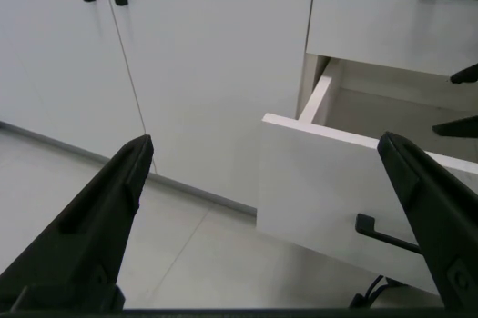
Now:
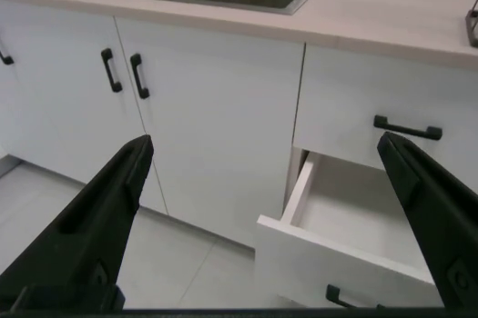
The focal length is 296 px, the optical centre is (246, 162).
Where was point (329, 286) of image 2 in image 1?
[359, 216]
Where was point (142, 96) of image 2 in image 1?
[119, 3]
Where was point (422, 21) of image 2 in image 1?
out of view
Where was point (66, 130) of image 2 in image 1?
[39, 71]
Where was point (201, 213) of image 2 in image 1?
[195, 168]
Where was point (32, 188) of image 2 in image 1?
[7, 153]
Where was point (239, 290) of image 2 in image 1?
[238, 259]
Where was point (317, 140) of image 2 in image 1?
[337, 38]
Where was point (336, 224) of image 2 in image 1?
hidden
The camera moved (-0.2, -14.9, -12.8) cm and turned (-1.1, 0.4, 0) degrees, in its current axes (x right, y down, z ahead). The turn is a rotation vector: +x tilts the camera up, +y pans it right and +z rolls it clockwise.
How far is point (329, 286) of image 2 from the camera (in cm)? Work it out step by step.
Match in image 1: (359, 216)
Lens distortion: small
With the camera's turn undone = (359, 216) rotated by (1.1, -0.4, 0) degrees = (356, 210)
Shift in y = 210 − 286 = -76 px
Pixels from centre = 210 − 162 = 48 px
Depth = (focal length × move down − pixels from centre × move ahead) / shift = (296 × (-14.9) − 48 × (-12.8)) / (-76) = (-4410.4 − (-614.4)) / (-76) = -3796 / (-76) = 49.9 cm
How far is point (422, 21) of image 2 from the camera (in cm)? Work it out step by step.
Match in image 1: out of view, so can't triangulate
Estimated depth ≈ 47.5 cm
